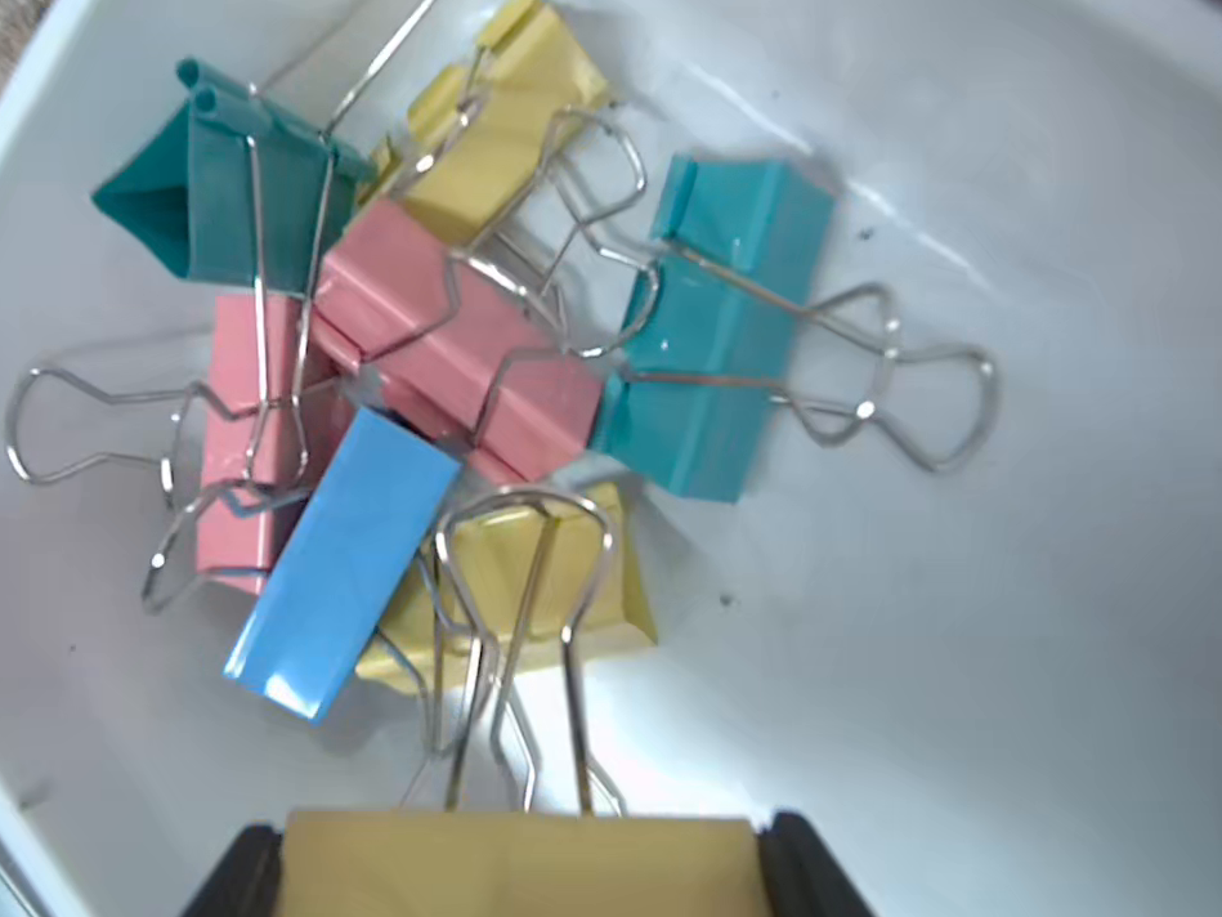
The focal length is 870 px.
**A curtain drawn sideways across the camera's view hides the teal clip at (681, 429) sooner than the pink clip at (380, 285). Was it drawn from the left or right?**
Right

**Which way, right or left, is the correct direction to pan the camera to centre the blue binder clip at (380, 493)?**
Left

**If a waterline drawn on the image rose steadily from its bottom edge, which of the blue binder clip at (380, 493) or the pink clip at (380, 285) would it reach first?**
The blue binder clip

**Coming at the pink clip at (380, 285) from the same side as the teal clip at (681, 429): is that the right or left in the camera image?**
Right

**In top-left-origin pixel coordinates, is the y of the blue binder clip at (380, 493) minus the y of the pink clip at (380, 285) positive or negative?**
Positive

